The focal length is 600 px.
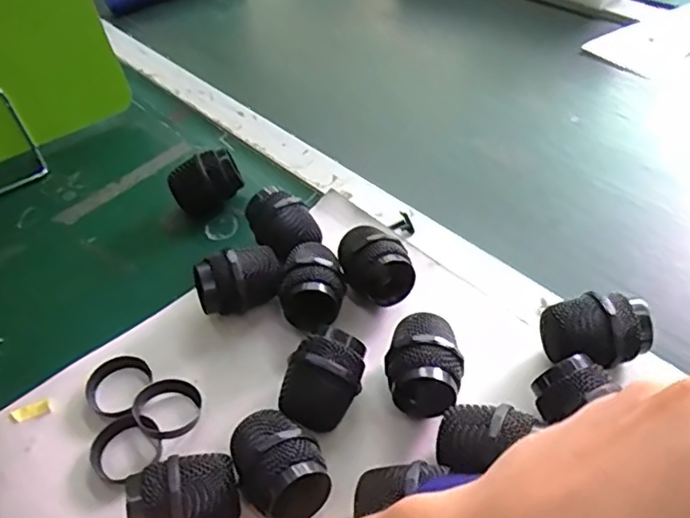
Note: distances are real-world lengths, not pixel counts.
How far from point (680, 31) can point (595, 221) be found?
0.980 feet

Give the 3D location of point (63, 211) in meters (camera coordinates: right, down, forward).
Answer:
(-0.266, -0.045, 0.570)

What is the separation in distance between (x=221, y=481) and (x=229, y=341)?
0.127 metres

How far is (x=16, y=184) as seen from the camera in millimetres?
621

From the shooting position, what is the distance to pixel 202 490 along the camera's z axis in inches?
12.97

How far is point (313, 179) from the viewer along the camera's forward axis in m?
0.558

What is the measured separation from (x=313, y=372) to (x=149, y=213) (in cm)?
27.0

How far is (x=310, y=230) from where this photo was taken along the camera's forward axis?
473 mm

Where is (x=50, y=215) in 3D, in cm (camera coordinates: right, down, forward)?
(-28.1, -4.1, 57.6)

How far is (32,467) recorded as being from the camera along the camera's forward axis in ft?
1.278

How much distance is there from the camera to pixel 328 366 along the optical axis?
0.366 m

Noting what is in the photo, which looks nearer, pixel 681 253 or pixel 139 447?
pixel 139 447

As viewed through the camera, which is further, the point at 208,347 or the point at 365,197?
the point at 365,197

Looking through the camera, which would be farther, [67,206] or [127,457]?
[67,206]

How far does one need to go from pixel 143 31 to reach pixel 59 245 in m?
0.505

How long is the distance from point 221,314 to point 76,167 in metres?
0.285

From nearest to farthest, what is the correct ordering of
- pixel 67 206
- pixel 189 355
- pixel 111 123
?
pixel 189 355 < pixel 67 206 < pixel 111 123

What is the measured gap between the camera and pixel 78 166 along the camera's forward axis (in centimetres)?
62.3

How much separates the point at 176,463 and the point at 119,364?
0.122 meters

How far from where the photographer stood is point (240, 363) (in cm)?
42.8

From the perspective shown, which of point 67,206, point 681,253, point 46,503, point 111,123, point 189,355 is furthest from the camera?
point 111,123

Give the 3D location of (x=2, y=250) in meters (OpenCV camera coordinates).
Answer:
(-0.314, -0.008, 0.553)

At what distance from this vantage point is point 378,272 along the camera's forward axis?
1.371ft
